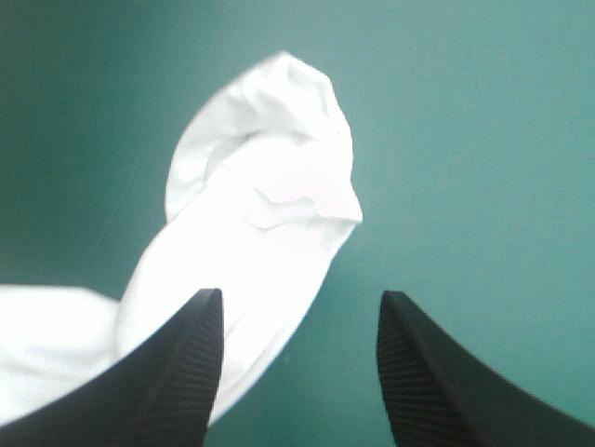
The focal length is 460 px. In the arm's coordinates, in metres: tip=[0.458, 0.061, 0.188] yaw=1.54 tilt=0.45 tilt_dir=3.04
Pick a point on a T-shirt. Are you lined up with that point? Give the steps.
T-shirt: at (269, 186)
Where the gripper would land: (290, 287)
Offset right in the image: about -0.011 m
Offset up in the image: about 0.048 m
Image right, in the arm's axes = (cos(yaw), sin(yaw)) = (cos(1.54), sin(1.54)) = (0.031, 1.000)
Image up, in the arm's axes = (-sin(yaw), cos(yaw)) = (-1.000, 0.031)
Move = offset right * image right + offset up * image up = -0.011 * (0.031, 1.000) + 0.048 * (-1.000, 0.031) = (-0.048, -0.010) m
New position = tip + move = (0.458, 0.061) + (-0.048, -0.010) = (0.410, 0.051) m
Length of the move = sqrt((-0.048)^2 + (-0.010)^2) = 0.049 m
Lined up (within 0.02 m)? 0.049 >= 0.02, so no
